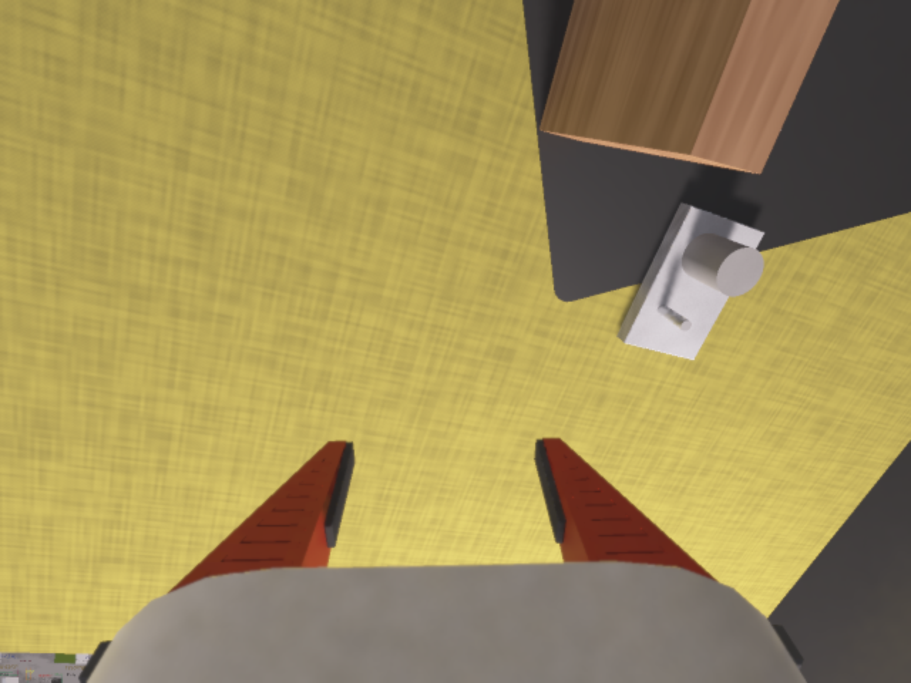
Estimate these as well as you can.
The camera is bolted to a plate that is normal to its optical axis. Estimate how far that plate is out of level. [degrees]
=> 28
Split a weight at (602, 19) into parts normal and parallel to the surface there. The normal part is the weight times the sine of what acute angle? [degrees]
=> 0
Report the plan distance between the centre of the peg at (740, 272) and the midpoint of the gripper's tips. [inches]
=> 7
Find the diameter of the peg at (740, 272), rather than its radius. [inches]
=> 1
